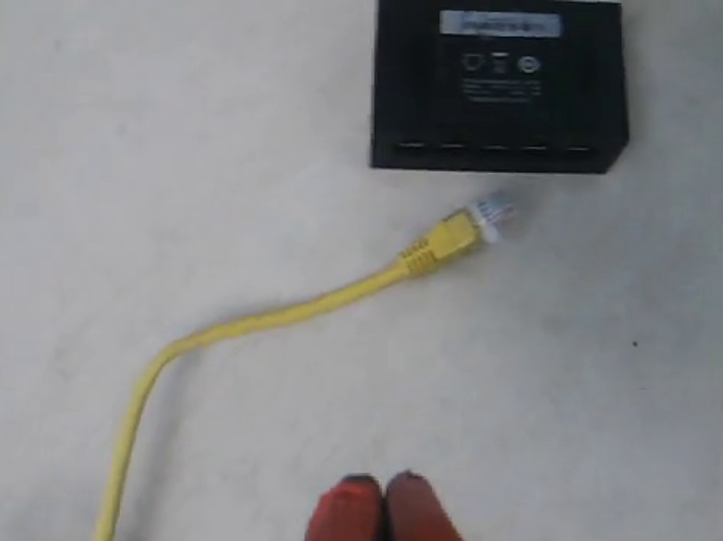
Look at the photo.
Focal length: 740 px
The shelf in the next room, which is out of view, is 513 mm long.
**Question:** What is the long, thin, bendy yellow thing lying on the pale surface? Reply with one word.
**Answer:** Cable

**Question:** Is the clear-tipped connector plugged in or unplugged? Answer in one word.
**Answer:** Unplugged

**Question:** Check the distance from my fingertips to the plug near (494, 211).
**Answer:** I estimate 135 millimetres.

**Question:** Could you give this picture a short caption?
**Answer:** Yellow network cable beside a black box

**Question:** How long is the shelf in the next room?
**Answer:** The shelf in the next room is 513 mm long.

